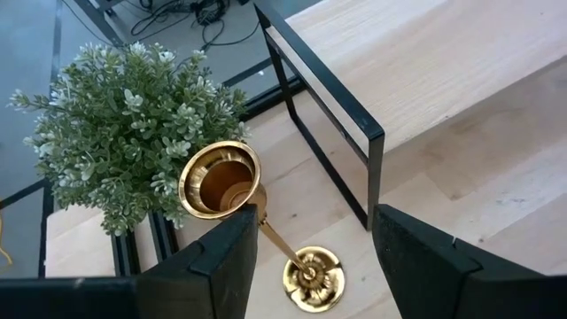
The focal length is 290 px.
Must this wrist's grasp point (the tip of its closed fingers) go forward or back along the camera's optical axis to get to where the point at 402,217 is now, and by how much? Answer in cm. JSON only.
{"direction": "back", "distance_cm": 2.0}

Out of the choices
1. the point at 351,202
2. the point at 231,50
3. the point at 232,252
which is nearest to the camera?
the point at 232,252

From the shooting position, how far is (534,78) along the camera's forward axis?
214 millimetres

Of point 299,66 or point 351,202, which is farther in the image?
point 351,202

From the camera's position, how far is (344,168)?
14.68 inches

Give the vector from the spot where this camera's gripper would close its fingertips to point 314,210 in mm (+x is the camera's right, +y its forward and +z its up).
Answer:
(26, 246, -41)

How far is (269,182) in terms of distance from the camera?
391 millimetres

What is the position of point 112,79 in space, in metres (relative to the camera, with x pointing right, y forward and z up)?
(-0.140, 0.230, 0.067)

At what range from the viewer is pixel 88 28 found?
2.640m

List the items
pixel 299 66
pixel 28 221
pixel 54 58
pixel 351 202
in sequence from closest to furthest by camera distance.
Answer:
1. pixel 299 66
2. pixel 351 202
3. pixel 28 221
4. pixel 54 58

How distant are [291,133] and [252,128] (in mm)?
64

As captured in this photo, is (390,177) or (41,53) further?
(41,53)

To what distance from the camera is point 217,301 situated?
0.064 m

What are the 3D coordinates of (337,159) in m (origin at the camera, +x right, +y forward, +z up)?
(0.068, 0.383, 0.004)

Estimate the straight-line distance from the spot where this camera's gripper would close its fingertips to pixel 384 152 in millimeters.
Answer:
114

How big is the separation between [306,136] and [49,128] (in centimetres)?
28.5

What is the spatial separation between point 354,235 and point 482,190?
150 millimetres

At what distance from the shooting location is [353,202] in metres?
0.347

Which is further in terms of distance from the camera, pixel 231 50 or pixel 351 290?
pixel 231 50

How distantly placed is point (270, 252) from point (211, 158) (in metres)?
0.250

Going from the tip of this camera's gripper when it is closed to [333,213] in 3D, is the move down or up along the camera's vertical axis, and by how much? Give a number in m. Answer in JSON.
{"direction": "down", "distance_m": 0.043}

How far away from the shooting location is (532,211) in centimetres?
29.5

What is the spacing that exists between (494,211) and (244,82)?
171.5 centimetres

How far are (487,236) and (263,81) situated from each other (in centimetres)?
166.0

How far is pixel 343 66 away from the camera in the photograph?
25.9 centimetres

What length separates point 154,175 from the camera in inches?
9.52

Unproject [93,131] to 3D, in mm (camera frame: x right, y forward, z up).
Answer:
(-157, 232, 25)
